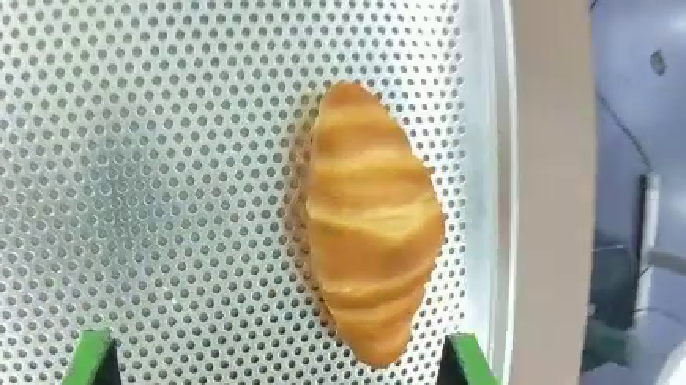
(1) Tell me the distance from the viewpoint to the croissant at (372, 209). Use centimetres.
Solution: 24.8
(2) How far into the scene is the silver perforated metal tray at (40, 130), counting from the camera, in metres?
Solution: 0.248
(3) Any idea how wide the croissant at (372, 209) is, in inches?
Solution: 2.5
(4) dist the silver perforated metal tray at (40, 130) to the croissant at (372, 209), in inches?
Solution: 6.1
